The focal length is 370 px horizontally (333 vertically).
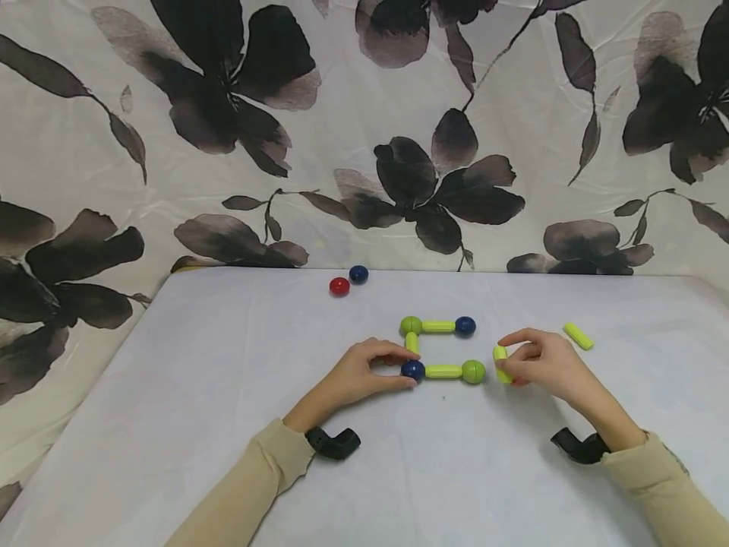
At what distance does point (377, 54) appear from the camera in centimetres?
42.6

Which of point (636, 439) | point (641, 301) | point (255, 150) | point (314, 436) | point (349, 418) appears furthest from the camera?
point (641, 301)

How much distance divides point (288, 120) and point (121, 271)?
36.9cm

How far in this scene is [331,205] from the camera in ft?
1.974

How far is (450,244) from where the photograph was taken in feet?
2.088

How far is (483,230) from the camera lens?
0.610 m

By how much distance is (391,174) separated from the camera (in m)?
0.545

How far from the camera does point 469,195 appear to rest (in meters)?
0.556

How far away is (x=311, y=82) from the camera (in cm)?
45.2

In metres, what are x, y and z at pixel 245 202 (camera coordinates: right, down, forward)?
(-0.188, -0.126, 0.622)

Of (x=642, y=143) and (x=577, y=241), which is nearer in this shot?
(x=642, y=143)

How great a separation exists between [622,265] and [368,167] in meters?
0.500

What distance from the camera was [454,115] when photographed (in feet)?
1.540

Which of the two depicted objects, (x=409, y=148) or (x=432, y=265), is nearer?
(x=409, y=148)

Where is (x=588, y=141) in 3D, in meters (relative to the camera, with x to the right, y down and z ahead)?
(0.290, -0.190, 0.445)

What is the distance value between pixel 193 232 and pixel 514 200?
0.539 meters

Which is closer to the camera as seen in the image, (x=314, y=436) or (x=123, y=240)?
(x=314, y=436)

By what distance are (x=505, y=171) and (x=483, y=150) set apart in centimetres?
4.8

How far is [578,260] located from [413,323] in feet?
1.130

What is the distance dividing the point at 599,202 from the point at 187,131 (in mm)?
597

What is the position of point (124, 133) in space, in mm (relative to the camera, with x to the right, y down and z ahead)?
(-306, -202, 523)

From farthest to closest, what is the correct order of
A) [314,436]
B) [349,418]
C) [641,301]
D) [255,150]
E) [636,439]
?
1. [641,301]
2. [255,150]
3. [349,418]
4. [314,436]
5. [636,439]

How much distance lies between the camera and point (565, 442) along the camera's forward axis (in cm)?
39.3
